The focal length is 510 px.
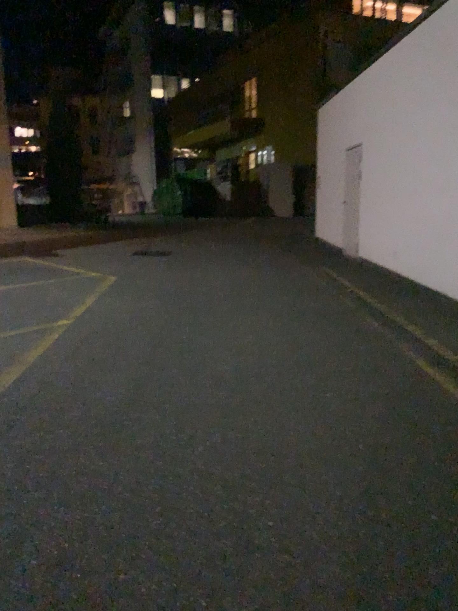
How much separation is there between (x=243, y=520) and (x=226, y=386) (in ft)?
5.04

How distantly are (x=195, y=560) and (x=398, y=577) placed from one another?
77 cm

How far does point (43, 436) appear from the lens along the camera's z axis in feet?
9.71

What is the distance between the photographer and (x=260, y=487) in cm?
248

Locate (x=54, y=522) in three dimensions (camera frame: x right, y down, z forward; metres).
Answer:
(-0.75, 0.97, 2.20)

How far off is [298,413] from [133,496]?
130cm

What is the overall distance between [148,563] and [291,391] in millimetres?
1876

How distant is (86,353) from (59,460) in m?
1.79

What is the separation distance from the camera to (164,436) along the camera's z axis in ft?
9.75

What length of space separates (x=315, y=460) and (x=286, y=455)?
6.1 inches

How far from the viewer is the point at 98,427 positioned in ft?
10.1

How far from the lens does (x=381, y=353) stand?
4.47 metres

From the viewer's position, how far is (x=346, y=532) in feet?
7.09

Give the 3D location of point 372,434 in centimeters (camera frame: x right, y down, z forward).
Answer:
(86, 81, 303)

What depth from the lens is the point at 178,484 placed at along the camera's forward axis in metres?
2.49

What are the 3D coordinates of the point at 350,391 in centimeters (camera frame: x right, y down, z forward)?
(88, 66, 366)

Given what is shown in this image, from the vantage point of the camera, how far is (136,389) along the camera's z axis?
3.67 m

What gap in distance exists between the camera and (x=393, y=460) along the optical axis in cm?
274
